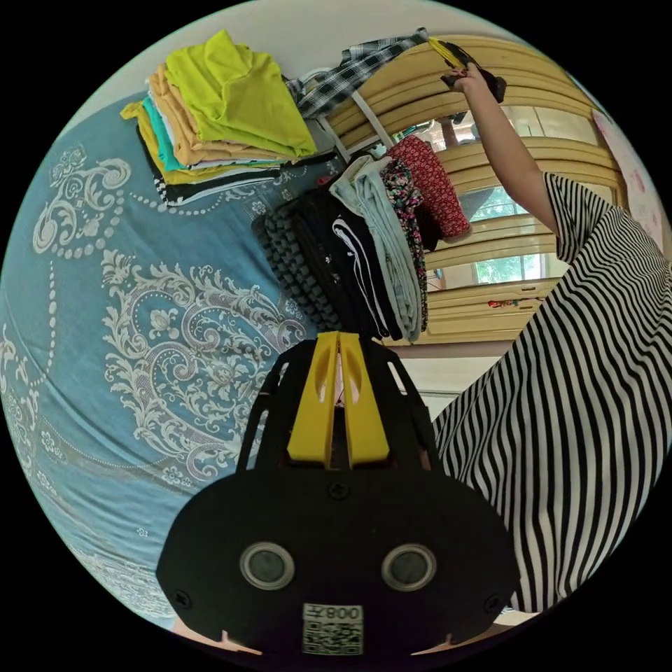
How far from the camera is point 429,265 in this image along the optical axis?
47.26 inches

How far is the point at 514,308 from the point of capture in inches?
44.20

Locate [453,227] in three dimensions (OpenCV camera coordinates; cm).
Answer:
(42.7, -42.8, 58.7)

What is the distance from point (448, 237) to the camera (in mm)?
631

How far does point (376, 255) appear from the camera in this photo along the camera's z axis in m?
0.401

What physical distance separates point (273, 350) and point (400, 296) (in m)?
0.359

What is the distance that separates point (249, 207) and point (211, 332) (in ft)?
1.176

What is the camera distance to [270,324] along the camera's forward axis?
1.642 ft

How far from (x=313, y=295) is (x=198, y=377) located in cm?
36.4

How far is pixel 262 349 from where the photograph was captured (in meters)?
0.482

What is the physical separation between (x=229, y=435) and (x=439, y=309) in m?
1.605

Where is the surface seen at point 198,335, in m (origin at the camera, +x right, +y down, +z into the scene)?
(-0.302, -0.016, 0.359)

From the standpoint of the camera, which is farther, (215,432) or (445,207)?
(445,207)

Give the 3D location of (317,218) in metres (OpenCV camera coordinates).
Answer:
(-0.050, -0.282, 0.394)

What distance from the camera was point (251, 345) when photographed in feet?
1.510

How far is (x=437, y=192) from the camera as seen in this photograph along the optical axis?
20.42 inches

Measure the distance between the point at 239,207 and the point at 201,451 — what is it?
61.3 cm

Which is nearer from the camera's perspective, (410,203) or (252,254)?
(410,203)

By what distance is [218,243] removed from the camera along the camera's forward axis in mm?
384

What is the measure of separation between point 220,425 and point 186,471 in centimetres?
14.2

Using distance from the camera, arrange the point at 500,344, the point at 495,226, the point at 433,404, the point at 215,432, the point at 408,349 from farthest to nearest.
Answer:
the point at 433,404, the point at 408,349, the point at 500,344, the point at 495,226, the point at 215,432

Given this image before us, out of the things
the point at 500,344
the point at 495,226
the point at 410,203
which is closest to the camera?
the point at 410,203
